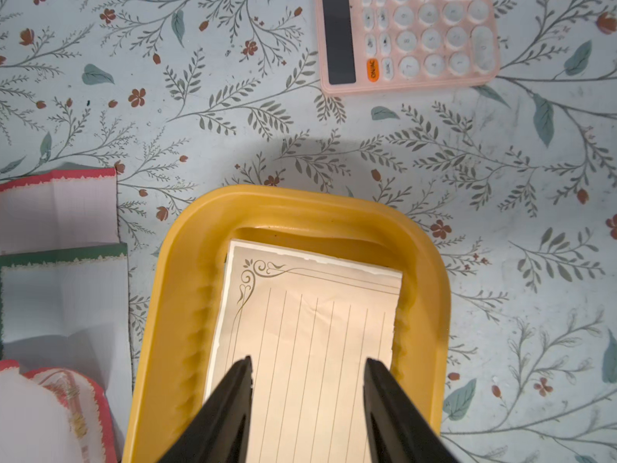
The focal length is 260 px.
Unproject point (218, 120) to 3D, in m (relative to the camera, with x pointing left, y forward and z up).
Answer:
(0.078, 0.226, 0.091)

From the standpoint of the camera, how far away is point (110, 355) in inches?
8.46

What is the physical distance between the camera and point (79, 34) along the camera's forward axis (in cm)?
24.2

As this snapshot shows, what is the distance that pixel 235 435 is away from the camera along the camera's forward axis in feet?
0.22

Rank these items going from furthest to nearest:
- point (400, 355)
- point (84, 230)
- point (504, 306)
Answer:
point (84, 230) > point (504, 306) > point (400, 355)

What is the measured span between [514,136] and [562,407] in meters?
0.20

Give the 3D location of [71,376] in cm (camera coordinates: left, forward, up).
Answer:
(18.0, 20.2, -10.3)

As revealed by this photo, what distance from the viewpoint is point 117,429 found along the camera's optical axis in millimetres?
208

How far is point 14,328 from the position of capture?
8.88 inches

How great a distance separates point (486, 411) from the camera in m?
0.20

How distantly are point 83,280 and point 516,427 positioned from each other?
359 mm

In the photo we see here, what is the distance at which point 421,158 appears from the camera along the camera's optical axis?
8.28 inches

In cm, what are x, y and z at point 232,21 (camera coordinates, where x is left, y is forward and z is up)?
(6.8, 23.0, 17.5)

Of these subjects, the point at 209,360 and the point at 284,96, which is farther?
the point at 284,96

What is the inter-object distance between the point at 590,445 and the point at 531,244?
0.462 feet

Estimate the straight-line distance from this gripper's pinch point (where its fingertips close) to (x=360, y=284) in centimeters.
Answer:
10.0

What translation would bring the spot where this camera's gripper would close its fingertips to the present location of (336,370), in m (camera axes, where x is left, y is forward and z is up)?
(-0.019, 0.095, -0.045)

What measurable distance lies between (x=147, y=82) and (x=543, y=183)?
344mm

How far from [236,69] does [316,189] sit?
0.12 meters

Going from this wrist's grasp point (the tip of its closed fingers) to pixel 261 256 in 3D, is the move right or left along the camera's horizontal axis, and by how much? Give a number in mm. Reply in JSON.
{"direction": "left", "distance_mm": 37}

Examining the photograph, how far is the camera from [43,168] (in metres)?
0.24

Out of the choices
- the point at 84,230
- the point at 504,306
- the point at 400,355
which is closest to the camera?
the point at 400,355

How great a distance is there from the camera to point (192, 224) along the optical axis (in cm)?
15.8

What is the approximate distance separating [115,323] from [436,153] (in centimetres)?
29.2

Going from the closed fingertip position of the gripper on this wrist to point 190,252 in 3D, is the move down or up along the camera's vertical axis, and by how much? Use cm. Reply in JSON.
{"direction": "up", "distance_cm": 3.7}

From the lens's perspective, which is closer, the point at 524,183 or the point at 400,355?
the point at 400,355
